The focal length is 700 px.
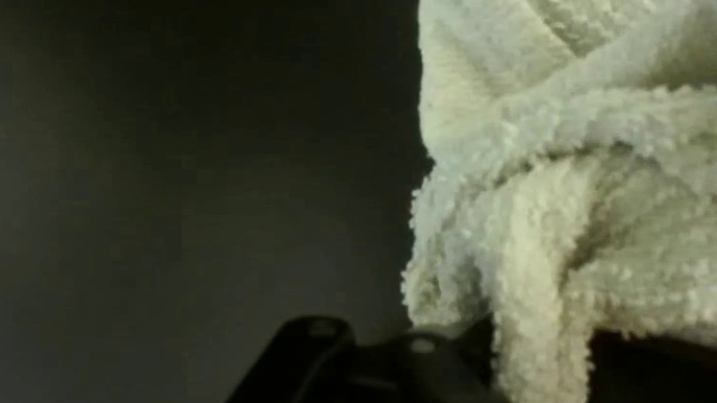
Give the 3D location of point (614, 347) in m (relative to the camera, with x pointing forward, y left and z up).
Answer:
(0.125, -0.047, -0.027)

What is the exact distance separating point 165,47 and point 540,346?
15.2 cm

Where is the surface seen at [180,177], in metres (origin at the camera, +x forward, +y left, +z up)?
(0.228, 0.056, 0.007)

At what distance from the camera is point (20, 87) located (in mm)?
248

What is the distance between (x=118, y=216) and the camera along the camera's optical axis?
0.797 feet

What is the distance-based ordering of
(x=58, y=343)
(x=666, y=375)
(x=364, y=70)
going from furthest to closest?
(x=58, y=343)
(x=364, y=70)
(x=666, y=375)

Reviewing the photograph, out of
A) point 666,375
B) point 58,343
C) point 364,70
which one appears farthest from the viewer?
point 58,343

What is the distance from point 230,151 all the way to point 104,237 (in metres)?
0.063

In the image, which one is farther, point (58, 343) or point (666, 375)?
point (58, 343)

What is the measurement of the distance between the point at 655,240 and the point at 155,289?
17.1 centimetres

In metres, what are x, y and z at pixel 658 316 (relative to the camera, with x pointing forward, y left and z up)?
(0.121, -0.053, -0.020)

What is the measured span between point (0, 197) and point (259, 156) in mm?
112

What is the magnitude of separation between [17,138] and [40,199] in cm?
2.2

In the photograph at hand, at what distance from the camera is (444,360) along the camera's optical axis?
10.9 centimetres

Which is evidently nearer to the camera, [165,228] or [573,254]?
[573,254]

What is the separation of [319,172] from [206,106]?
0.042 metres

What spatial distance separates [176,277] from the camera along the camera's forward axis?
9.33 inches

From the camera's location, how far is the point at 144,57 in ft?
0.737

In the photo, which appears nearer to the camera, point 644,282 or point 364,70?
point 644,282

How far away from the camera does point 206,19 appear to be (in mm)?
212

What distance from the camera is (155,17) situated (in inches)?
8.66

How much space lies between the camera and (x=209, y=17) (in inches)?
8.30

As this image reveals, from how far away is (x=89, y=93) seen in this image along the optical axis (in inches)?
9.34
